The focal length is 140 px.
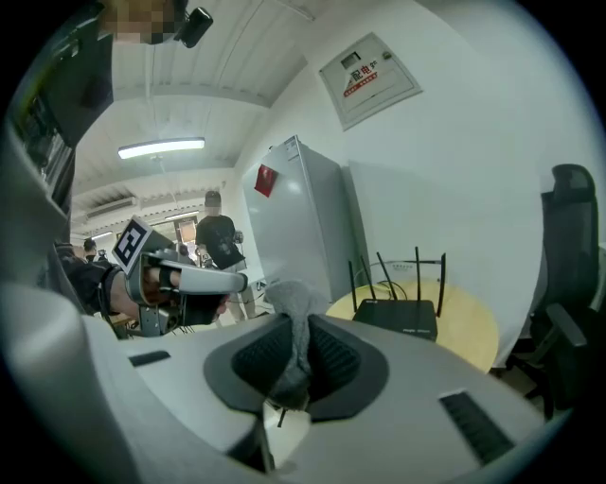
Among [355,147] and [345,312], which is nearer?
[345,312]

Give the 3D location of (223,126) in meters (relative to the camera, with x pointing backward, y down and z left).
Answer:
(-1.752, -1.829, 1.248)

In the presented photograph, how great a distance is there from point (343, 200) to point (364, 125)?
49.3 cm

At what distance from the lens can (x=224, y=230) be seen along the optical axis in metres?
1.654

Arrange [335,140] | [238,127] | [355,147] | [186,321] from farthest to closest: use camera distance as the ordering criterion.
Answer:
[238,127]
[335,140]
[355,147]
[186,321]

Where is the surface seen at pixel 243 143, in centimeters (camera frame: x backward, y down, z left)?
(-234.0, -188.4, 112.6)

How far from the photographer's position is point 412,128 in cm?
46.3

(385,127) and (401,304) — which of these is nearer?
(401,304)

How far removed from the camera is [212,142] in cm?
202.5

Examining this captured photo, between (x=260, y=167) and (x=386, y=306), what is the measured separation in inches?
35.23

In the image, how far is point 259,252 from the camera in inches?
38.14

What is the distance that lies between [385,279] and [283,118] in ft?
6.336

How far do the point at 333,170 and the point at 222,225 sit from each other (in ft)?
4.735

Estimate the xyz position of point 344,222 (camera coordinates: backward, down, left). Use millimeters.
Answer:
(-919, -118, -278)

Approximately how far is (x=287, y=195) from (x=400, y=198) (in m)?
0.566

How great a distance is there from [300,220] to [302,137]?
43.11 inches

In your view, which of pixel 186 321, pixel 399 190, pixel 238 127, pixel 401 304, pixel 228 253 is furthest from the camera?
pixel 238 127

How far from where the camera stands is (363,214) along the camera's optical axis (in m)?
0.784

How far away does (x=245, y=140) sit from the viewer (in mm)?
2252

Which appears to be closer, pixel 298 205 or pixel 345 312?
pixel 345 312

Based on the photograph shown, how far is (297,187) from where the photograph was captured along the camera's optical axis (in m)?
0.656

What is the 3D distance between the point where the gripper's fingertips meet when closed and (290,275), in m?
0.736

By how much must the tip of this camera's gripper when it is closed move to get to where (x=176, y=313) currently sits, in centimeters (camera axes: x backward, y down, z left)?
(-3.9, 4.8, 16.5)

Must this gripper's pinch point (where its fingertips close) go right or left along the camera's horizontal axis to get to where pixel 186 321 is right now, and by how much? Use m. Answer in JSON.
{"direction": "left", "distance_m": 0.156}

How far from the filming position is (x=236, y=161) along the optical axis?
2752mm

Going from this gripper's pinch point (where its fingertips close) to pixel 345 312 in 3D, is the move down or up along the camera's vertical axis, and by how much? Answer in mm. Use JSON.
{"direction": "down", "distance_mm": 241}

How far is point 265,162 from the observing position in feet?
2.419
